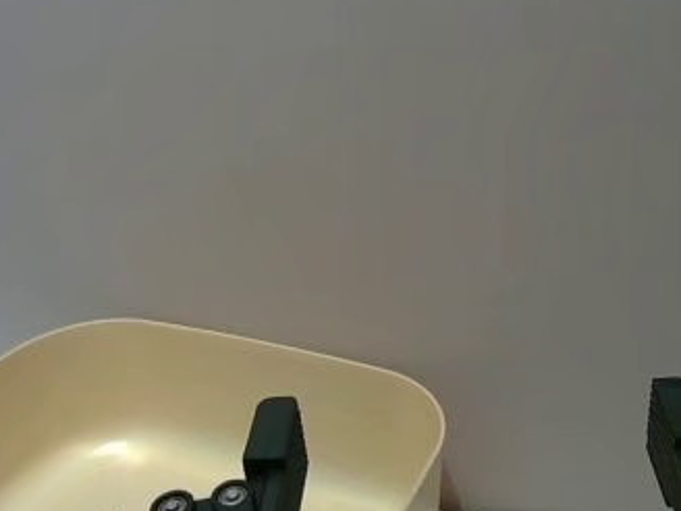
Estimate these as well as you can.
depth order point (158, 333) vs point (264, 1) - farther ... point (158, 333)
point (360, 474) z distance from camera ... 43.6 centimetres
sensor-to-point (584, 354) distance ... 36.1 centimetres
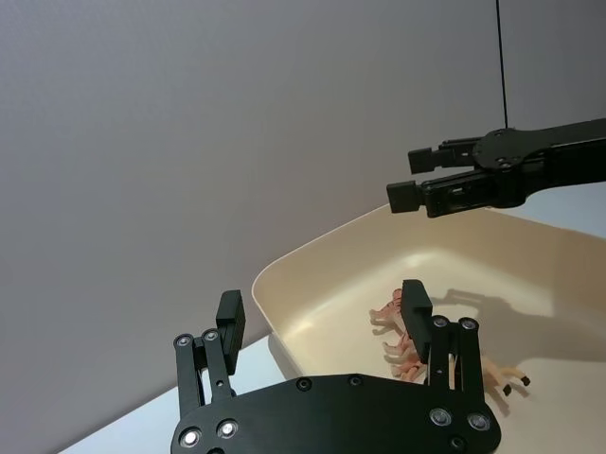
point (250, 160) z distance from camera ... 36.8 centimetres
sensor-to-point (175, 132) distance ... 33.1 centimetres
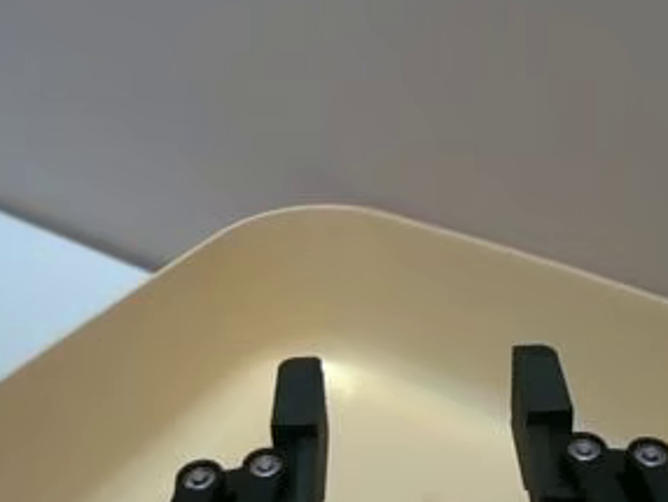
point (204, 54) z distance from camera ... 39.6 centimetres
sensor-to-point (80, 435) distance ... 34.0 centimetres
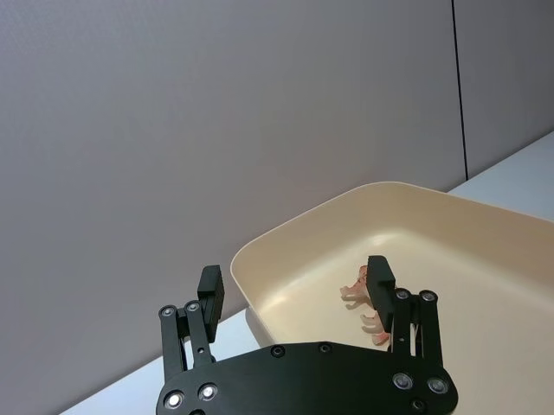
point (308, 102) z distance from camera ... 40.2 centimetres
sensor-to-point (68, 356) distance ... 33.0 centimetres
